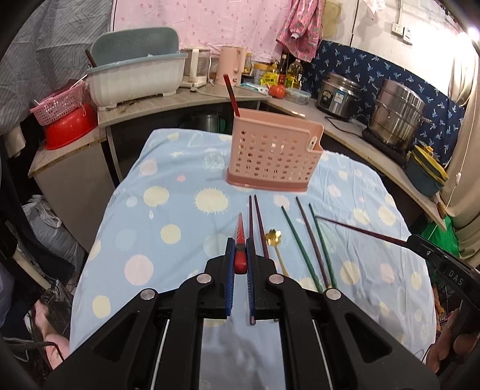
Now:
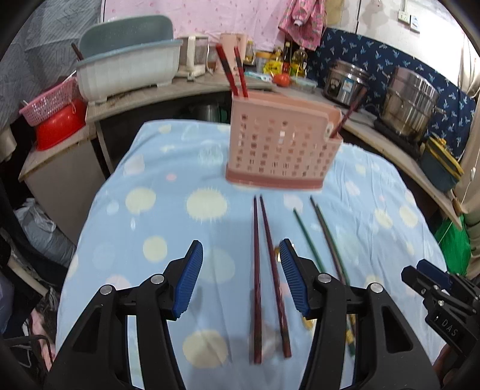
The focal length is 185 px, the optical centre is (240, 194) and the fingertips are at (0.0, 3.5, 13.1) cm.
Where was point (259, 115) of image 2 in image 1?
[255, 131]
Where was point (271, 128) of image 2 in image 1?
[265, 141]
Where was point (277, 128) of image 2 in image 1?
[269, 141]
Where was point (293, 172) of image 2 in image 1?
[282, 177]
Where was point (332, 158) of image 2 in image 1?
[315, 166]
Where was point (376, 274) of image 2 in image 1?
[353, 261]
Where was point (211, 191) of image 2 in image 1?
[214, 190]
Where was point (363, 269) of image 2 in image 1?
[340, 256]
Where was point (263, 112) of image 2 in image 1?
[258, 129]
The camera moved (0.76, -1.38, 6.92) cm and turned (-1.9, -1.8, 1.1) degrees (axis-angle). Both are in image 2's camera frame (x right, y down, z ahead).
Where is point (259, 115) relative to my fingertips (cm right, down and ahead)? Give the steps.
Same point in image 1: (255, 131)
Lens distortion: small
With the camera's turn undone = (255, 131) rotated by (1.9, 1.8, -1.1) degrees = (260, 124)
Disparity in y = 124 - 115 = 9 px, too small to triangulate
Depth by eye ≈ 23.2 cm
Right of the camera ≈ 2.6 cm
Down from the camera ≈ -10.6 cm
From the fingertips = (right, down, depth) - fingertips = (2.6, -10.6, 23.2) - (0.0, 3.5, 13.1) = (2.6, -14.1, 10.1) cm
Is that point where the fingertips would close? no
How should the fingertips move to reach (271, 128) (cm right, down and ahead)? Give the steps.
Same point in image 1: (265, 141)
Lens distortion: small
With the camera's turn undone = (265, 141) rotated by (1.9, 1.8, -1.1) degrees = (270, 133)
Disparity in y = 133 - 128 = 5 px, too small to triangulate
Depth by eye ≈ 24.4 cm
Right of the camera ≈ 4.4 cm
Down from the camera ≈ -9.3 cm
From the fingertips = (right, down, depth) - fingertips = (4.4, -9.3, 24.4) - (0.0, 3.5, 13.1) = (4.4, -12.8, 11.3) cm
Is that point where the fingertips would close? no
